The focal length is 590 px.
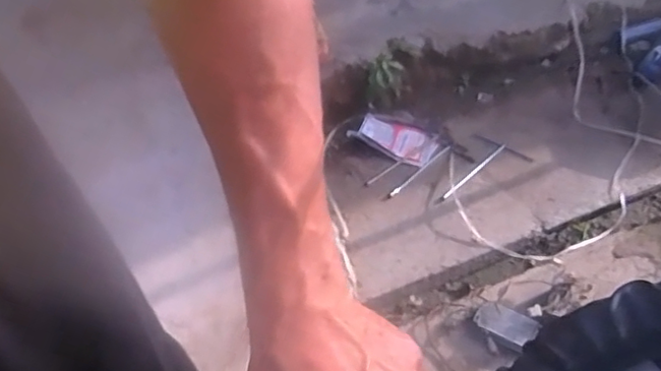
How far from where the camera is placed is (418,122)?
68.66 inches

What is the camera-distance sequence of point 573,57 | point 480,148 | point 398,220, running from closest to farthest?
1. point 398,220
2. point 480,148
3. point 573,57

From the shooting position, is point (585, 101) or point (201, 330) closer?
point (201, 330)

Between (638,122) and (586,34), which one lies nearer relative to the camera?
(638,122)

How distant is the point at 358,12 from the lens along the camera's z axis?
6.384ft

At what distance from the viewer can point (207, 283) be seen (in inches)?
49.35

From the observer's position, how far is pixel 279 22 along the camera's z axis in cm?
30.4

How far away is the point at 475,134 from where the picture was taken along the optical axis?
5.653 feet

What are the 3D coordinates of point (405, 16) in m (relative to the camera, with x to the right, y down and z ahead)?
(0.234, -0.528, 1.877)

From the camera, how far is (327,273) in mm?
327

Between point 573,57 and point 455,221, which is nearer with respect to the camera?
point 455,221

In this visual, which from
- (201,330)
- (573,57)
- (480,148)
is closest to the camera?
(201,330)

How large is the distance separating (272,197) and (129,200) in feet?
3.695

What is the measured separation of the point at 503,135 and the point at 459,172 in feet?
0.658

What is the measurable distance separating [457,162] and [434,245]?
342 mm

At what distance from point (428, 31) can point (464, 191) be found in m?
0.594

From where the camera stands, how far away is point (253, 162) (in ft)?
1.020

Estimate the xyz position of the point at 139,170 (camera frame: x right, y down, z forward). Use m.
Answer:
(-0.451, -0.036, 1.394)

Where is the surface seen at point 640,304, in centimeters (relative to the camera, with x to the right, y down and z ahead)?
(17.7, 6.8, 34.3)

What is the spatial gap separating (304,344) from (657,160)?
159.8 centimetres

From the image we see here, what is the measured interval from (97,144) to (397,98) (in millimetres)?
844

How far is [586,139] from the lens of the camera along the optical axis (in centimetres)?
169.0

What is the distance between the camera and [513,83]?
186.5 centimetres
